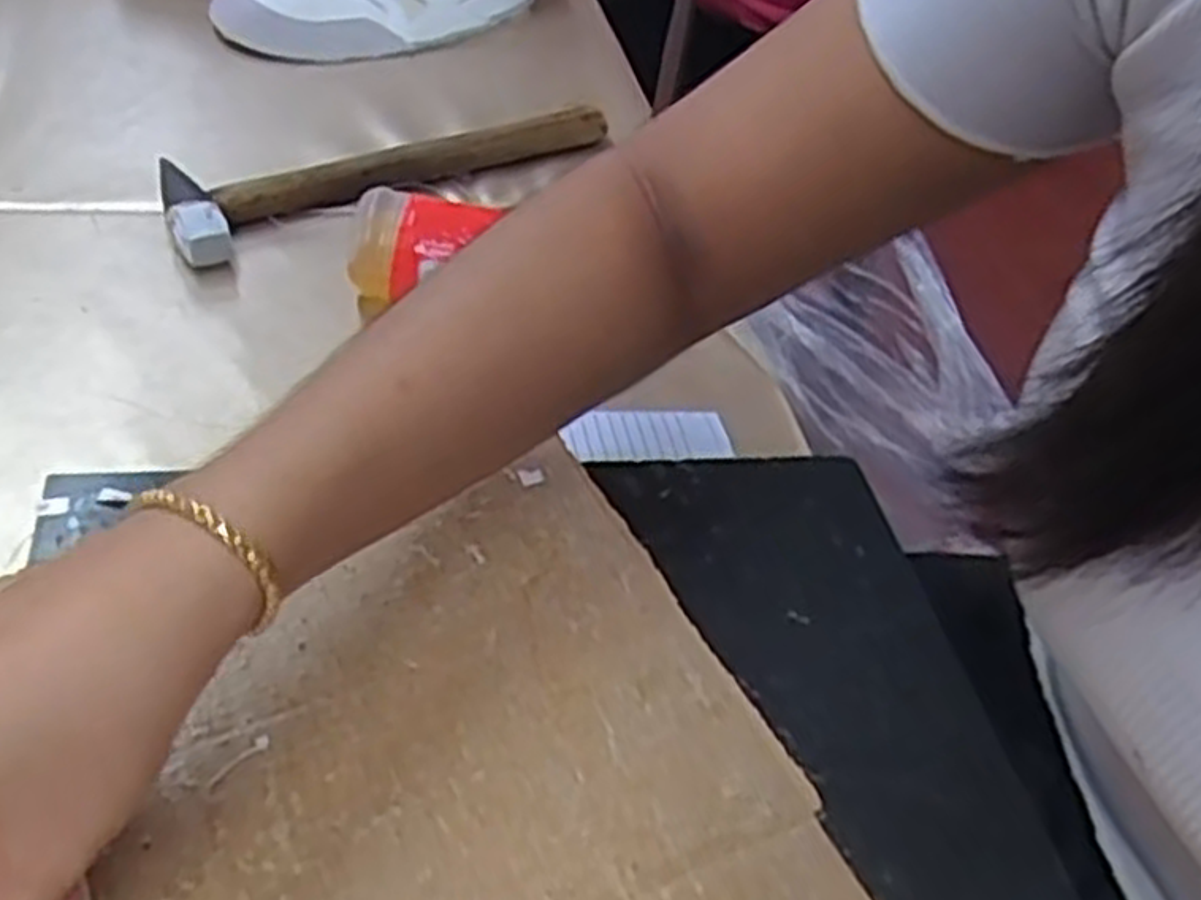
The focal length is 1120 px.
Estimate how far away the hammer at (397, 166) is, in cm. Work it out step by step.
Edges: (160, 194), (605, 138)
Physical size parallel to the image plane ~ 24.3 cm
Size in pixels = sqrt((605 - 160)**2 + (194 - 138)**2) = 449 px
Distance from the camera = focal length * physical size / size in pixels = 1120 * 24.3 / 449 = 60.6 cm
